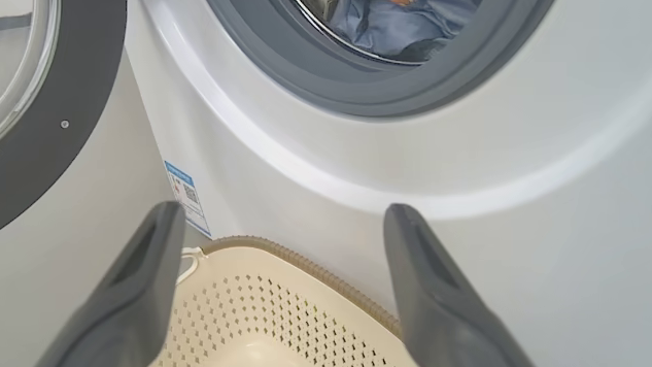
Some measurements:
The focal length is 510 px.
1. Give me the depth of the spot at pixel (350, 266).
Approximately 48.5 centimeters.
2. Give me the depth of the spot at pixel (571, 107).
Approximately 28.8 centimeters.
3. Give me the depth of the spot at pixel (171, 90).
Approximately 54.0 centimeters.
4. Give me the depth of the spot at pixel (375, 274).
Approximately 46.6 centimeters.
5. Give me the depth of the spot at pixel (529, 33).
Approximately 28.4 centimeters.
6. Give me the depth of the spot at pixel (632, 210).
Approximately 27.9 centimeters.
